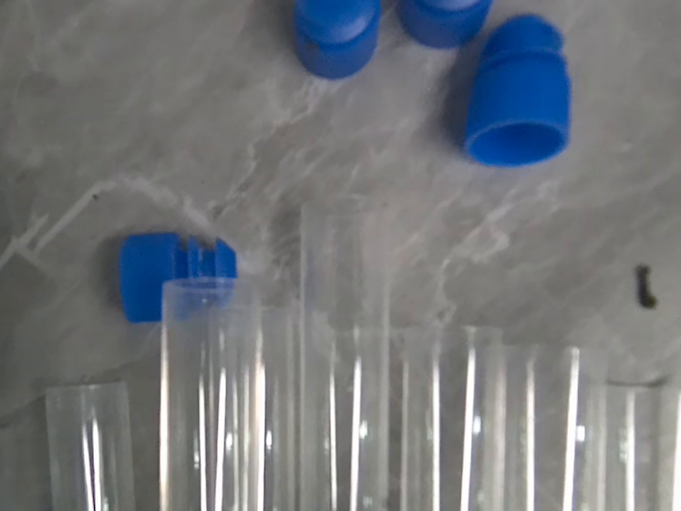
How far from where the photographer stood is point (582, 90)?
4.75 inches

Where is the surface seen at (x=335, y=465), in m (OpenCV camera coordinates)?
(-0.002, 0.037, 0.112)

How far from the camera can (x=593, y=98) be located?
12.1cm

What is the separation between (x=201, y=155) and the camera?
0.396 ft

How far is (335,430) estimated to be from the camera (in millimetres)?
113

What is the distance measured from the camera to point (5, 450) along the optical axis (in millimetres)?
113

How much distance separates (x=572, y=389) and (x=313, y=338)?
0.148 ft

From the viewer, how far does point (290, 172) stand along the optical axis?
0.393 feet

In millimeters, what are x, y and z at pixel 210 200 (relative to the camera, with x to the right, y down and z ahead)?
(-27, -10, 119)

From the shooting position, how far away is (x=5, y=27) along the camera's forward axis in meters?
0.126

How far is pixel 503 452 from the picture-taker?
112 mm

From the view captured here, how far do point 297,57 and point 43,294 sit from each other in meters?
0.068

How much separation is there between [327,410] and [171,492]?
3.4cm

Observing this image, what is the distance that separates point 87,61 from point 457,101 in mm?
74

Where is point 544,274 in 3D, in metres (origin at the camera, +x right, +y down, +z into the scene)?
(0.034, 0.004, 0.116)

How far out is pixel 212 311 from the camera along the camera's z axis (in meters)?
0.116

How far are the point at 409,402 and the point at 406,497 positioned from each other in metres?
0.016
